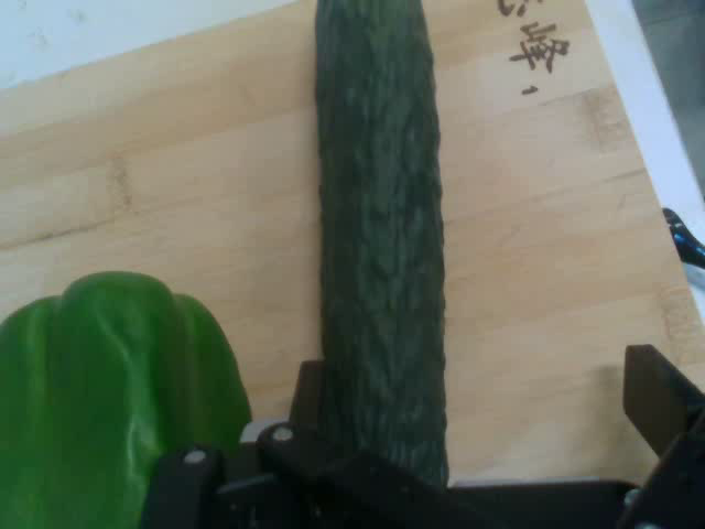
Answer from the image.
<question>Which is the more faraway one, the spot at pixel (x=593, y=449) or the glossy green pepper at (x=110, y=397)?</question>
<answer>Farther: the spot at pixel (x=593, y=449)</answer>
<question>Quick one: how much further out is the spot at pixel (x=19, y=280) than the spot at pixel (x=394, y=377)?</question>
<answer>The gap is 0.062 m.</answer>
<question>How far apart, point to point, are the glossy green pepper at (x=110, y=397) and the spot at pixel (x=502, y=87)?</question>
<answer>They're about 0.161 m apart.</answer>
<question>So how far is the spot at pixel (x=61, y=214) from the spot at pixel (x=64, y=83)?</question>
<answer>Roughly 0.054 m.</answer>
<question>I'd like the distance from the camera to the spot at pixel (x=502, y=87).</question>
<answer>0.233 m or so.</answer>
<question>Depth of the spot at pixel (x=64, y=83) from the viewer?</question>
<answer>Maybe 0.261 m.</answer>
